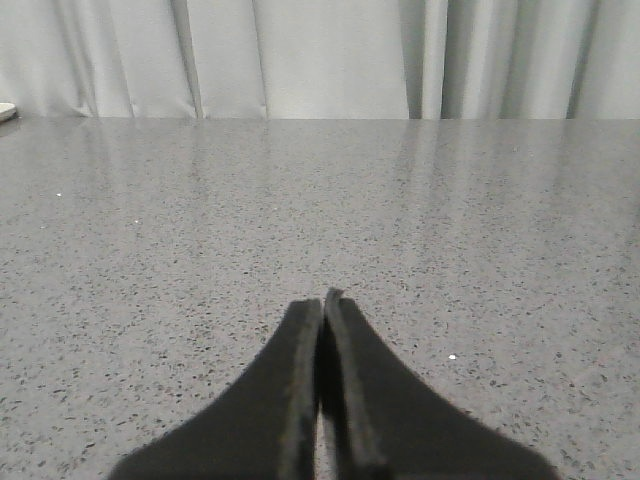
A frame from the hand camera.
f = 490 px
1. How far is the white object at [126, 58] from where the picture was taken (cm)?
63.7 cm
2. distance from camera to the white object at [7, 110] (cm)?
64.9 cm
